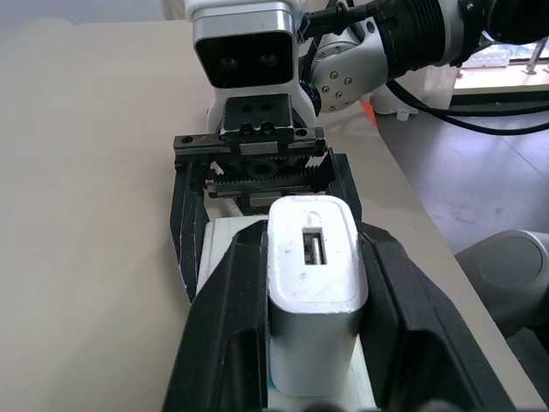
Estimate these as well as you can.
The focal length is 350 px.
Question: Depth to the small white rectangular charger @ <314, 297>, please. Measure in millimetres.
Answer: Roughly 75 millimetres

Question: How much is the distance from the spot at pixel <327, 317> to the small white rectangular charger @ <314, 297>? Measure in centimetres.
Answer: Roughly 0.5 centimetres

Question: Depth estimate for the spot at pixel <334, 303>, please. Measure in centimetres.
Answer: Roughly 7.4 centimetres

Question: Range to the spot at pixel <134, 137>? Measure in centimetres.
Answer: Roughly 29.4 centimetres

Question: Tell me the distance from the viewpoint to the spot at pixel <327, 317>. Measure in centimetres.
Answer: Roughly 7.4 centimetres

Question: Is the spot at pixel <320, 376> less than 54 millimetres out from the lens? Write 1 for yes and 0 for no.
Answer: 0

